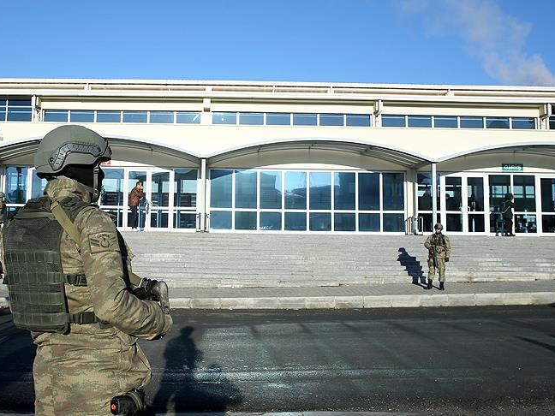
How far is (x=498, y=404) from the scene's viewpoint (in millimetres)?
4794

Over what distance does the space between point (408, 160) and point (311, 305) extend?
1040 cm

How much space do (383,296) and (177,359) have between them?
6.68 meters

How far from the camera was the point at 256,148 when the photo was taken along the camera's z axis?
19.3 m

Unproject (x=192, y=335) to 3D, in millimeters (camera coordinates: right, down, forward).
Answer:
(-1395, 2080, 8119)

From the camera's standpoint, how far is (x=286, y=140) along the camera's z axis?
19002 millimetres

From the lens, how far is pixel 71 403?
221 centimetres

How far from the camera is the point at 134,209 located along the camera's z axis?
1955 centimetres

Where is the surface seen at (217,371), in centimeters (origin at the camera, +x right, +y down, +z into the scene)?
(-72, 194, 591)

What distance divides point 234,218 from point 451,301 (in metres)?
10.6

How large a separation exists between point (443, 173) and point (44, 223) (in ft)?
68.4

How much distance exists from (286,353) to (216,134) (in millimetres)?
15277

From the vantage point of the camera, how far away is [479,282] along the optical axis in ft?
49.5

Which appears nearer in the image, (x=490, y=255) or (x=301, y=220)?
(x=490, y=255)

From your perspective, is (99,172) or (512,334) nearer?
(99,172)

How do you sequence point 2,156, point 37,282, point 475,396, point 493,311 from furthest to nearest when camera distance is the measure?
point 2,156
point 493,311
point 475,396
point 37,282

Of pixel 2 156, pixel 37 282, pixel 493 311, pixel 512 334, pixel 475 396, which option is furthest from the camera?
pixel 2 156

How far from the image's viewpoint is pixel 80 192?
8.12 feet

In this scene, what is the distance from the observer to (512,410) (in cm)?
464

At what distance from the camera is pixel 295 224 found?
68.5ft

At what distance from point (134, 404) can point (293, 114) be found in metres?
23.6

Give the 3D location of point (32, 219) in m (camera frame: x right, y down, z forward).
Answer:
(-1.13, 0.05, 2.28)

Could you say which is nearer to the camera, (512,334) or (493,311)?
(512,334)
